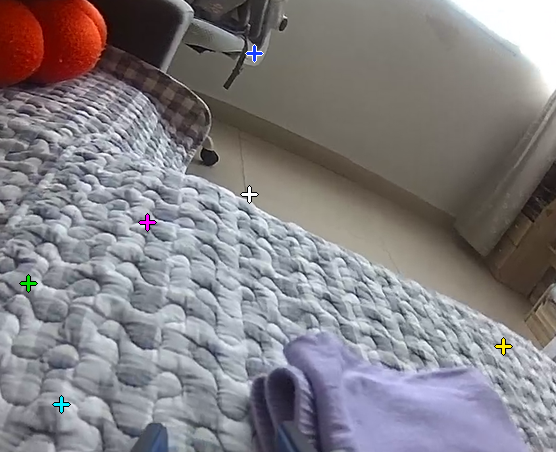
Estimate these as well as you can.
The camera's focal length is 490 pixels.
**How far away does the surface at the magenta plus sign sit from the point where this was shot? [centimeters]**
31.4 cm

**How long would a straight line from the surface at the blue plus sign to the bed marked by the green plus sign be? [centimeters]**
157.3 cm

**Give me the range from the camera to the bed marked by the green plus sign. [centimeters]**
21.7 cm

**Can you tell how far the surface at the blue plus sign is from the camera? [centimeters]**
165.6 cm

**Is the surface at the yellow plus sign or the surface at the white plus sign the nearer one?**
The surface at the yellow plus sign

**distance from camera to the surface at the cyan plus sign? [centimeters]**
16.4 cm

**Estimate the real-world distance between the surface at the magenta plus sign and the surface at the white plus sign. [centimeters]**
138.0 cm

